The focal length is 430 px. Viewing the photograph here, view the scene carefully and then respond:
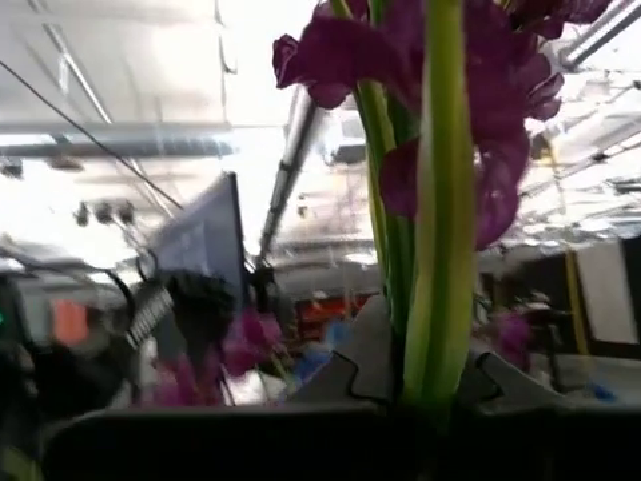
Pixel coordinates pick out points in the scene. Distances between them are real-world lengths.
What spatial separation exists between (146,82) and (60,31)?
57.4 centimetres

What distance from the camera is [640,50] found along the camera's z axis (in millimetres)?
3048

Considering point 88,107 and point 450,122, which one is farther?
point 88,107

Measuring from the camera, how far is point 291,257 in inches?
178.01

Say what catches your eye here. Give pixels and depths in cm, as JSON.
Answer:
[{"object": "blossoms", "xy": [496, 100], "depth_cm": 7.6}]

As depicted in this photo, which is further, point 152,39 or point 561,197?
point 561,197

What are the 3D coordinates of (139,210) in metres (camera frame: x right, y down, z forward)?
(-1.778, -0.297, 4.456)

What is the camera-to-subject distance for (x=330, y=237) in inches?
174.47

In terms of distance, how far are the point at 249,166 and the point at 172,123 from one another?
0.710 m

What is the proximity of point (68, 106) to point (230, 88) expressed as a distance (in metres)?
1.190

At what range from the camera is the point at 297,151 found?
367.8 centimetres

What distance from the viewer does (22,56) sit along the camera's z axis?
117.59 inches

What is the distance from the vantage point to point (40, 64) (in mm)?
3052

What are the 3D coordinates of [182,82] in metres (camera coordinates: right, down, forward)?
(-1.011, -1.168, 3.290)

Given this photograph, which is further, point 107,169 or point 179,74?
point 107,169

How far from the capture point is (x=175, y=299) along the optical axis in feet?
1.842

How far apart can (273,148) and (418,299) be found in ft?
12.745

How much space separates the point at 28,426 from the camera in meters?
0.292
